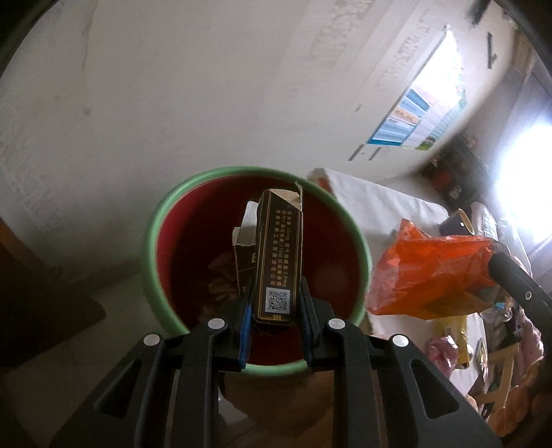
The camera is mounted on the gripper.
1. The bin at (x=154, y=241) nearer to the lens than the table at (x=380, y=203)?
yes
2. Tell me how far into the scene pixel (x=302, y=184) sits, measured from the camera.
0.273 m
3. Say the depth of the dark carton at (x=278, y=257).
0.104 m
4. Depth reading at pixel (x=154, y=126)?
0.249 m
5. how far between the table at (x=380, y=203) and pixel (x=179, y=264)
0.369 m
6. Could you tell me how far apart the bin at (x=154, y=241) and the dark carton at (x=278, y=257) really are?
0.117 m
